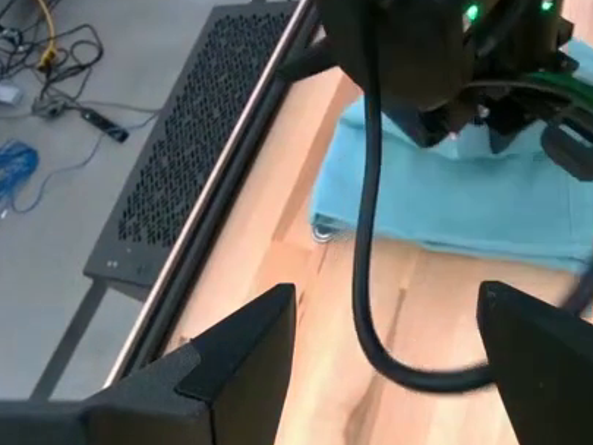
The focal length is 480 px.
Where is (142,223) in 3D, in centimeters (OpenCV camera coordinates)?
(-24.7, 0.1, 80.3)

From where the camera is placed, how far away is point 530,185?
357 mm

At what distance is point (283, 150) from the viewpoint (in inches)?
18.47

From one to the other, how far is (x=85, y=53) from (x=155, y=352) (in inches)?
83.77

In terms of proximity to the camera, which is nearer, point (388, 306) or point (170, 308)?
point (388, 306)

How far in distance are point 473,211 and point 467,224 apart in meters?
0.012

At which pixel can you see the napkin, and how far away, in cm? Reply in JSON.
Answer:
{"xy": [464, 205], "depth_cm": 37.2}

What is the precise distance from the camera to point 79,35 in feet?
7.470

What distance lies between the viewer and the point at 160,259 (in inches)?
29.70

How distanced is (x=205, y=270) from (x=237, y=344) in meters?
0.375

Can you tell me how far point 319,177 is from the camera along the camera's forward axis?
1.401 feet

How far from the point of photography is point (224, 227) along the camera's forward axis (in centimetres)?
45.4

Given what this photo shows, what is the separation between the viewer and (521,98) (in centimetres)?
25.2

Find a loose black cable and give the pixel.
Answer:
(363, 294)

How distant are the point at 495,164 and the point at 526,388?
32.8 cm

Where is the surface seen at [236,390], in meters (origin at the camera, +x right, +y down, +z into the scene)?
(-0.008, 0.024, 0.068)

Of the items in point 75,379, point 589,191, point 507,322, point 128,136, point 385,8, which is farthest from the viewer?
point 128,136

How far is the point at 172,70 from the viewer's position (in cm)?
191.3

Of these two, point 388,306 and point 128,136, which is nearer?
point 388,306
